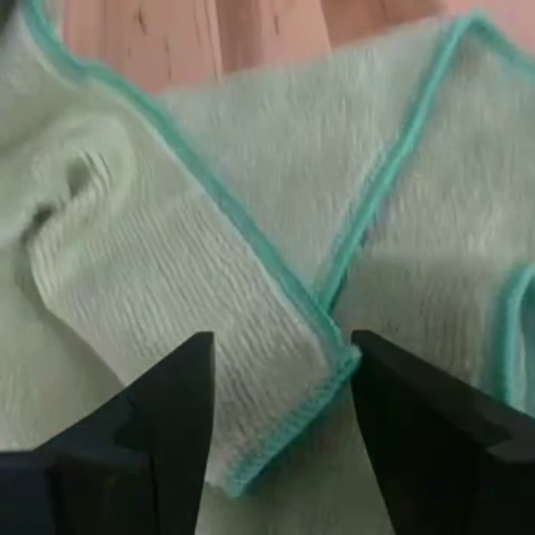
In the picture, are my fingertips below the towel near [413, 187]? Yes.
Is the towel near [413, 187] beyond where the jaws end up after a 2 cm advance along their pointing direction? yes
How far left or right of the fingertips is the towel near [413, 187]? Should be 4.1 cm right.
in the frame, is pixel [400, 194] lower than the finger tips No.
